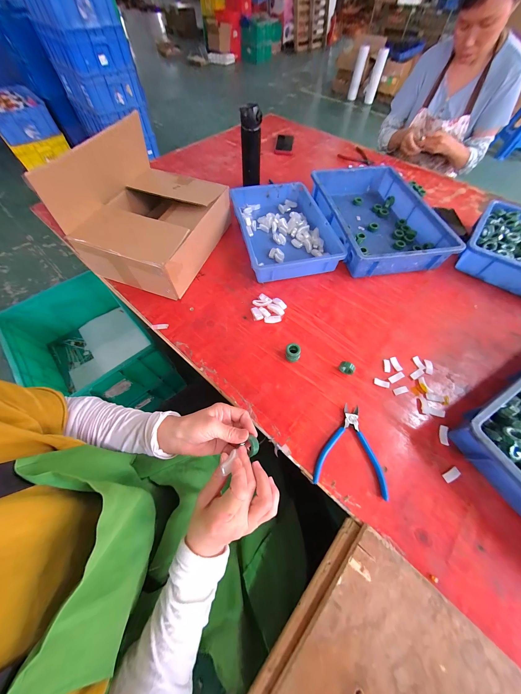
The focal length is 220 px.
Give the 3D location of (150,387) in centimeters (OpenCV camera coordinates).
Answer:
(-45.7, 17.0, 91.3)

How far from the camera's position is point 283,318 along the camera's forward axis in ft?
1.723

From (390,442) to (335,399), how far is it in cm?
11.9

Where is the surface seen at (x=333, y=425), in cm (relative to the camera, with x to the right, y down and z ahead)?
(13.8, 14.8, 41.2)

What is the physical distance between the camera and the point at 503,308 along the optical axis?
0.568 meters

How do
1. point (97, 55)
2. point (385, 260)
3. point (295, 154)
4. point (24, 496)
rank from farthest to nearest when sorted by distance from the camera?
point (97, 55)
point (295, 154)
point (385, 260)
point (24, 496)

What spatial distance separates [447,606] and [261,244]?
0.798m

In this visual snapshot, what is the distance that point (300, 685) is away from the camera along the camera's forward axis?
0.854 feet

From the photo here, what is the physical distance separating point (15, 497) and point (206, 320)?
39.6 centimetres

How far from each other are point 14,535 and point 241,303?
0.483 meters

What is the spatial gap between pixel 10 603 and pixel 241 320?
0.470 meters

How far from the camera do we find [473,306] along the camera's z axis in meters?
0.570

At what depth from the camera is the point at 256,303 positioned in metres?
0.533

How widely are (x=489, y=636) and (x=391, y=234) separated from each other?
0.845 meters

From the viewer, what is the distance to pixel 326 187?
2.575ft

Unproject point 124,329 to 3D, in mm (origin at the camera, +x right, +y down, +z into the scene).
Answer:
(-662, -84, 1069)

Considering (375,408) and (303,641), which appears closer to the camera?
(303,641)

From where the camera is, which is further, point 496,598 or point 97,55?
point 97,55

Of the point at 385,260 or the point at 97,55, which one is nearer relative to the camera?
the point at 385,260

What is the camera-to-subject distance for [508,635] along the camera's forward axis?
0.959ft

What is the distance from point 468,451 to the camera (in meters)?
0.368

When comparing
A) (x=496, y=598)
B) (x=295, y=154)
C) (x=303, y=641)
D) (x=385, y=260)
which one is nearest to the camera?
(x=303, y=641)

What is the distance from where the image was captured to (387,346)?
49.9 centimetres
